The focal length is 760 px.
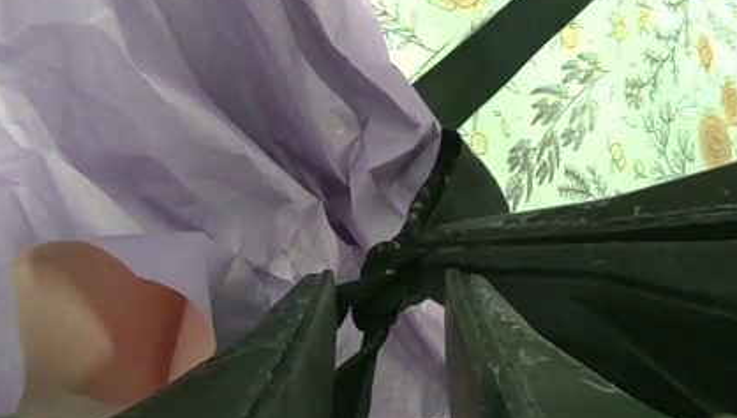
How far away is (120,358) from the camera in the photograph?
143 mm

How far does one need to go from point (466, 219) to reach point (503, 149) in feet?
0.463

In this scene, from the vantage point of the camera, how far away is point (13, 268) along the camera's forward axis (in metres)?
0.143

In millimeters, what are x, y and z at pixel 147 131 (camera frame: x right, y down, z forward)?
(-45, -16, 159)

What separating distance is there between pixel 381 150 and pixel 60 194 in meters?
0.072

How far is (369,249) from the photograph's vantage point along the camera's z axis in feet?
0.594

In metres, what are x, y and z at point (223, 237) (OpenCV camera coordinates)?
(-0.032, 0.006, 0.169)

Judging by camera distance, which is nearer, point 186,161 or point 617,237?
point 617,237

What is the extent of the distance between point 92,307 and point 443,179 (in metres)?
0.080

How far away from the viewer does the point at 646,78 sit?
386 mm

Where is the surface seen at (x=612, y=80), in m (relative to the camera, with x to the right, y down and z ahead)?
(0.120, -0.063, 0.366)

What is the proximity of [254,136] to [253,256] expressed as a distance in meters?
0.028

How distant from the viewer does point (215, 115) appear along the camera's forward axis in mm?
166

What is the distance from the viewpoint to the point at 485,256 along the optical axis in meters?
0.145

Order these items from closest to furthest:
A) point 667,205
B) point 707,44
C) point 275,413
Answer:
1. point 275,413
2. point 667,205
3. point 707,44

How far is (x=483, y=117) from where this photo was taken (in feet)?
0.983

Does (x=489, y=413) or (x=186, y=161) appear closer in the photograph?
(x=489, y=413)

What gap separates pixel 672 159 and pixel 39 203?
0.332 m

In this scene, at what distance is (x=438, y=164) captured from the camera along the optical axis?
0.598ft

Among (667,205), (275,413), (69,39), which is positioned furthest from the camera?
(69,39)

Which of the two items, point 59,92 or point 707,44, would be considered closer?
point 59,92

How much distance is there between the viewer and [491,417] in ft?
0.265
